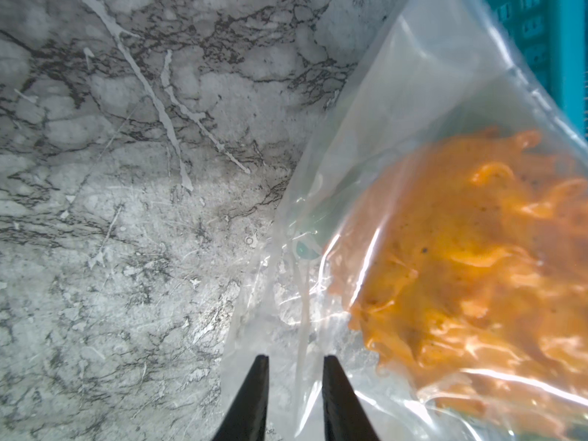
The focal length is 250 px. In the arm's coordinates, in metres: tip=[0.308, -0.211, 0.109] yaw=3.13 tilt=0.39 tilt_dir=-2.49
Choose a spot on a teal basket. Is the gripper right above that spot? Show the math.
Teal basket: at (563, 33)
Going straight down, the gripper lands at: (251, 269)
Error right in the image ≈ 0.104 m
Error up in the image ≈ 0.114 m
Image right, in the arm's axes = (cos(yaw), sin(yaw)) = (cos(3.13), sin(3.13)) = (-1.000, 0.012)
Image up, in the arm's axes = (-sin(yaw), cos(yaw)) = (-0.012, -1.000)
Move = error right × image right + error up × image up = 0.104 × (-1.000, 0.012) + 0.114 × (-0.012, -1.000) = (-0.105, -0.113) m
Goal = tip + move = (0.308, -0.211) + (-0.105, -0.113) = (0.203, -0.324) m
Distance to move = √((-0.105)² + (-0.113)²) = 0.154 m
Lined up (within 0.02 m)? 0.154 ≥ 0.02, so no
